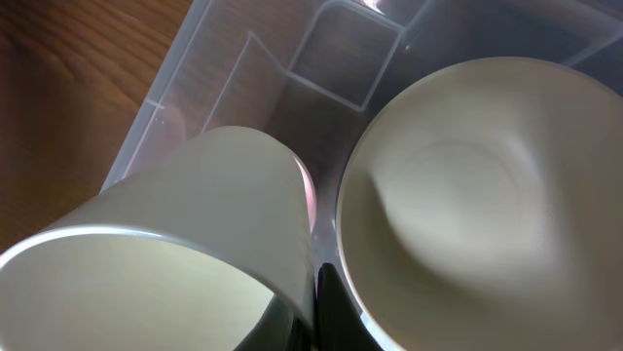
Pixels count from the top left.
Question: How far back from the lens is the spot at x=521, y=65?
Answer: Around 6.4 in.

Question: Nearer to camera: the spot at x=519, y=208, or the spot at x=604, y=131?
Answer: Going with the spot at x=604, y=131.

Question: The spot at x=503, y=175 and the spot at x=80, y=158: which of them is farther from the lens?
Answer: The spot at x=80, y=158 is the farther one.

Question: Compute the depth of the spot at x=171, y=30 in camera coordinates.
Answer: It's 10.5 in away.

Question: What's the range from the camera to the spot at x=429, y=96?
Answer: About 7.0 in.

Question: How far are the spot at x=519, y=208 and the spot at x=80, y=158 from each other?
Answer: About 13.8 in apart.

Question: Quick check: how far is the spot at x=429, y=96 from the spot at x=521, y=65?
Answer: It comes to 1.8 in.

